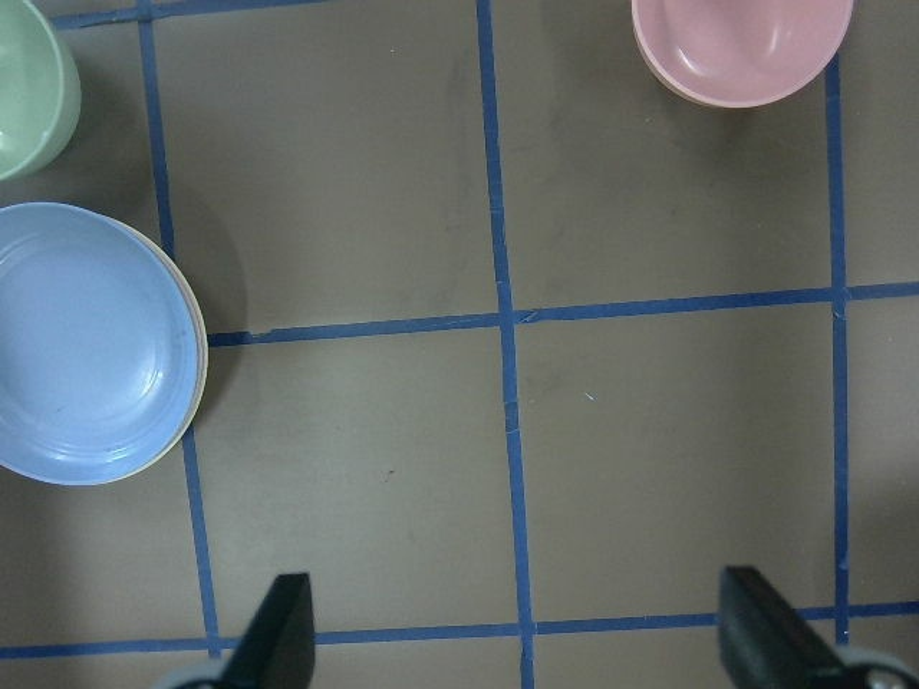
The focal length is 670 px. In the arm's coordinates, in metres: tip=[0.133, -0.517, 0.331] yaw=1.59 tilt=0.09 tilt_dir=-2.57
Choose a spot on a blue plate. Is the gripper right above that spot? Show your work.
Blue plate: at (104, 348)
Spot straight below the gripper: (501, 404)
Error right in the picture ≈ -0.298 m
Error up in the picture ≈ 0.050 m
Picture right, in the arm's axes = (cos(yaw), sin(yaw)) = (cos(1.59), sin(1.59)) = (-0.019, 1.000)
Picture up, in the arm's axes = (-sin(yaw), cos(yaw)) = (-1.000, -0.019)
Move = error right × picture right + error up × picture up = -0.298 × (-0.019, 1.000) + 0.050 × (-1.000, -0.019) = (-0.044, -0.299) m
Goal = tip + move = (0.133, -0.517) + (-0.044, -0.299) = (0.089, -0.816) m
Length of the move = √((-0.044)² + (-0.299)²) = 0.302 m
Lined up (within 0.02 m)? 0.302 ≥ 0.02, so no
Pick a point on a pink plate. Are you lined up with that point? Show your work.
Pink plate: at (728, 53)
Spot straight below the gripper: (501, 404)
Error right in the picture ≈ 0.162 m
Error up in the picture ≈ 0.242 m
Picture right, in the arm's axes = (cos(yaw), sin(yaw)) = (cos(1.59), sin(1.59)) = (-0.019, 1.000)
Picture up, in the arm's axes = (-sin(yaw), cos(yaw)) = (-1.000, -0.019)
Move = error right × picture right + error up × picture up = 0.162 × (-0.019, 1.000) + 0.242 × (-1.000, -0.019) = (-0.245, 0.157) m
Goal = tip + move = (0.133, -0.517) + (-0.245, 0.157) = (-0.112, -0.360) m
Length of the move = √((-0.245)² + 0.157²) = 0.291 m
Lined up (within 0.02 m)? 0.291 ≥ 0.02, so no
